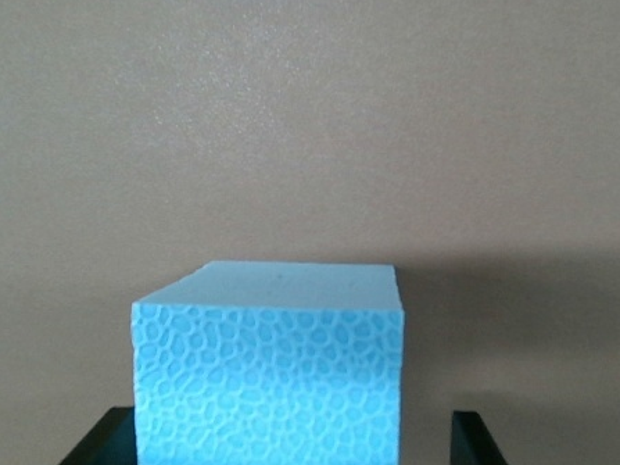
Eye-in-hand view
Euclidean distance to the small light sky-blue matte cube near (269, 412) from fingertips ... 0.056 m.
